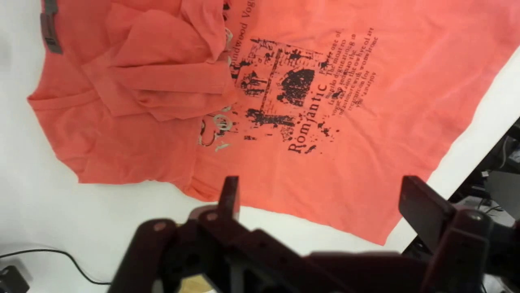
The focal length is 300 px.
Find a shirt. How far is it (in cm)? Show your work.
Pixel: (264, 158)
Opposite edges: (39, 122), (469, 122)
Span in the image = 469 - 39 = 430 px
Physical span ≈ 56.8 cm
Distance from the camera = focal length × physical span / span in the image = 300 × 56.8 / 430 = 39.6 cm
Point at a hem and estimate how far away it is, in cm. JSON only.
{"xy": [430, 154], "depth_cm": 42.1}
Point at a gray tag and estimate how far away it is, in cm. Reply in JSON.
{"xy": [50, 32], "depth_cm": 34.0}
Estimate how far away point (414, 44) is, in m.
0.352
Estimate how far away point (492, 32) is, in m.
0.345
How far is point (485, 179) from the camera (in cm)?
121.3
